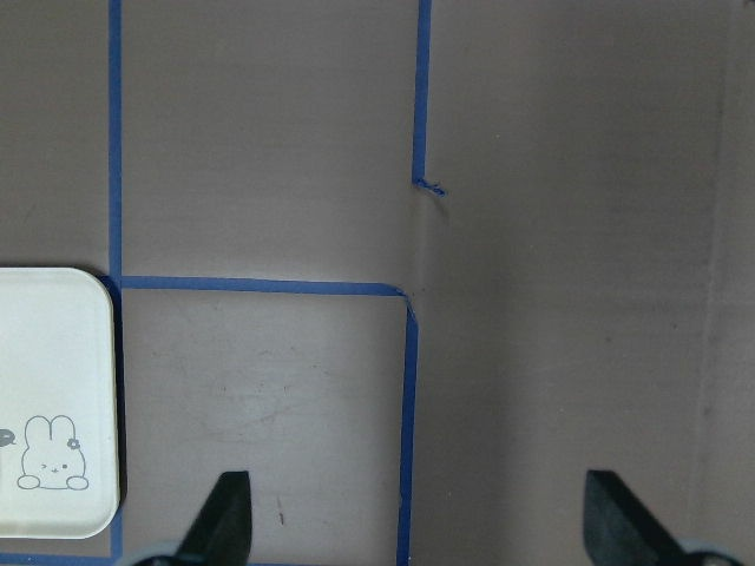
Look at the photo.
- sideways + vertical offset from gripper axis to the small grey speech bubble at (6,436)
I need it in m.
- 0.322 metres to the left / 0.099 metres down
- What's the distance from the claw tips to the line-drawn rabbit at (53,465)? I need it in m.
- 0.415 metres
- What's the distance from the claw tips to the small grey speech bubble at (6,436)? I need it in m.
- 0.436 metres
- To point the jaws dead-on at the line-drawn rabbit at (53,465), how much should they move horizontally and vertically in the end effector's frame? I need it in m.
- 0.284 metres to the left / 0.123 metres down
